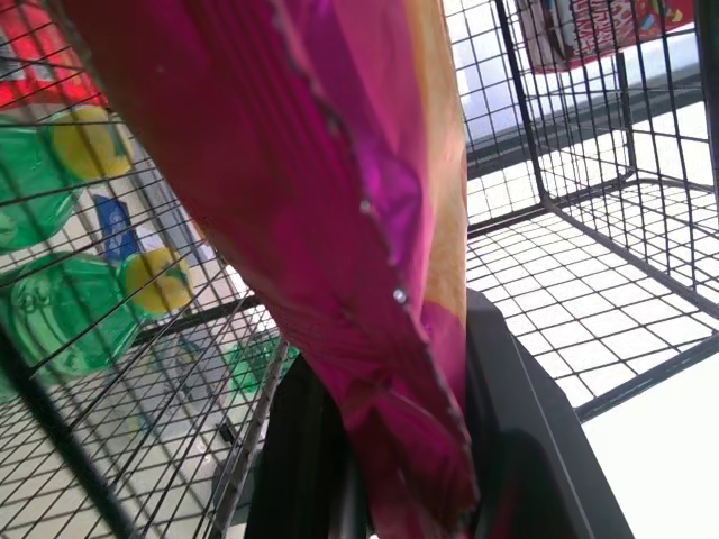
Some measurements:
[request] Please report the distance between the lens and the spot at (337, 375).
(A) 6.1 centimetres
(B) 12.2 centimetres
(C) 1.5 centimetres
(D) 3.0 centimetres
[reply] A
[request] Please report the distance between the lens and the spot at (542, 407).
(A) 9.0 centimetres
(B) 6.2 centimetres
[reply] B
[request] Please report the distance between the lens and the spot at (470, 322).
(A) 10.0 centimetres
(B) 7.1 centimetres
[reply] B
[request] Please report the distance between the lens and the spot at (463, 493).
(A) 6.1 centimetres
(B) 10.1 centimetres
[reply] A
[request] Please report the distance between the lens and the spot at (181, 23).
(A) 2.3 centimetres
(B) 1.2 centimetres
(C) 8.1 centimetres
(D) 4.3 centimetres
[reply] D
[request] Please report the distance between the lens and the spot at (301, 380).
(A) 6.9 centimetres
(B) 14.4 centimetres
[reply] A
